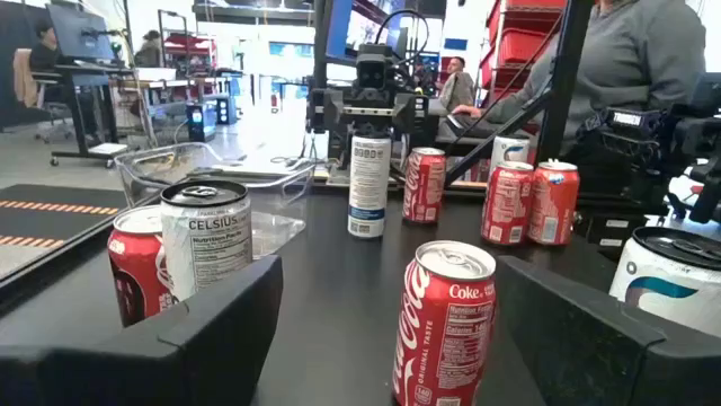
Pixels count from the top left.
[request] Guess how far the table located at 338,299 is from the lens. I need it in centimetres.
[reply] 41.1
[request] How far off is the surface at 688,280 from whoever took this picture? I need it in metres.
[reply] 0.188
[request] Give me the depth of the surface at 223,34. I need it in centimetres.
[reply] 471.6
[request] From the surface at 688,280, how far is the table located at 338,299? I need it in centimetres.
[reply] 30.5
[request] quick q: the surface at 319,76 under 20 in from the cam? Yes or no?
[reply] No.
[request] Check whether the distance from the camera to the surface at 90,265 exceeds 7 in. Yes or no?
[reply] Yes.
